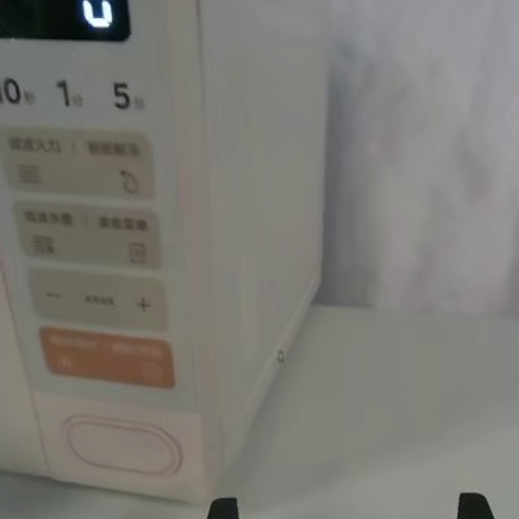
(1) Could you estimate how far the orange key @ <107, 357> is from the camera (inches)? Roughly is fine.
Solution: approximately 9 in
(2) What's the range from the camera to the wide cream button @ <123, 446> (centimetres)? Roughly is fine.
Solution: approximately 25 cm
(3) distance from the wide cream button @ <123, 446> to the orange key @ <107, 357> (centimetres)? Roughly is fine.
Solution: approximately 5 cm
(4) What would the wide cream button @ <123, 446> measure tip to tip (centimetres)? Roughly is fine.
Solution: approximately 5 cm
